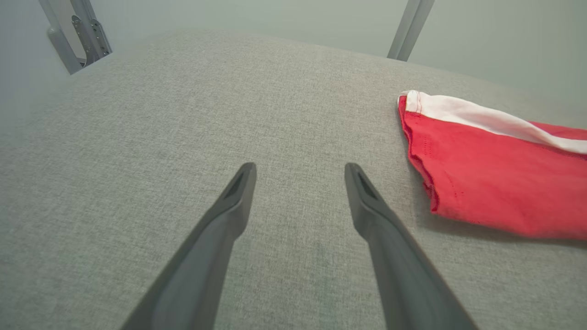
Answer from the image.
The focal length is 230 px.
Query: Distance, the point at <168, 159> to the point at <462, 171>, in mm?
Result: 234mm
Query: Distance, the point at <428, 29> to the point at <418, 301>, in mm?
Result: 778mm
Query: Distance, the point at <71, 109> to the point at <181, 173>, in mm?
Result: 150mm
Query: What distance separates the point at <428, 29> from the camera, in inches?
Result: 24.6in
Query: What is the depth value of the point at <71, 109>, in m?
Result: 0.206m
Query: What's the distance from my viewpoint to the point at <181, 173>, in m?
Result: 0.166m
